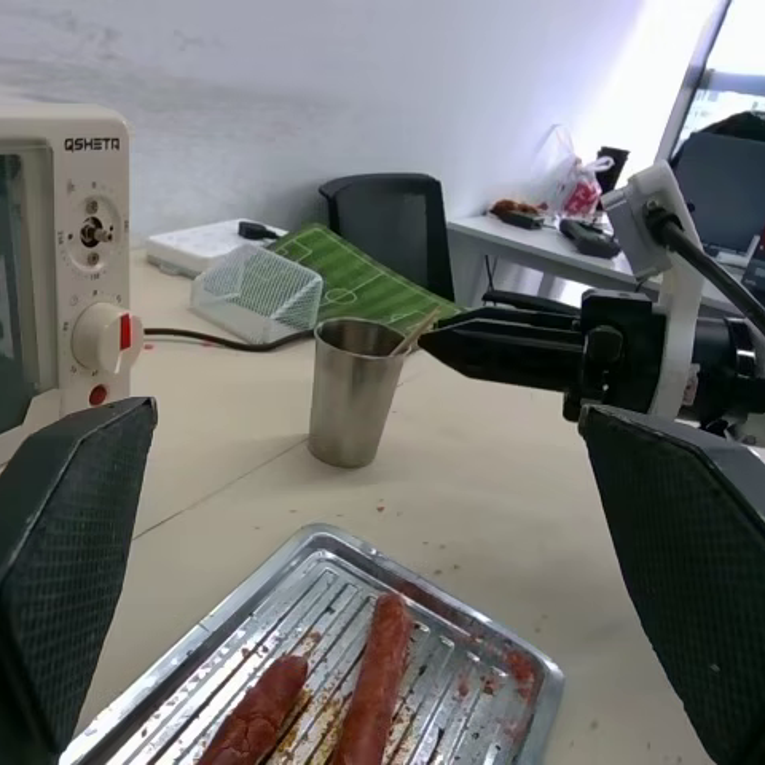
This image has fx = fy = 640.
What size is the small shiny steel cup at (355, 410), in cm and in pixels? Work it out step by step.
Actual size ≈ 10.0 cm
Edges: (352, 468), (362, 321)
Size in pixels = √((362 - 352)² + (468 - 321)²) = 147 px
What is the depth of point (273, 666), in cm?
25.4
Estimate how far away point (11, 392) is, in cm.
28.5
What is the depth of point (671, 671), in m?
0.075
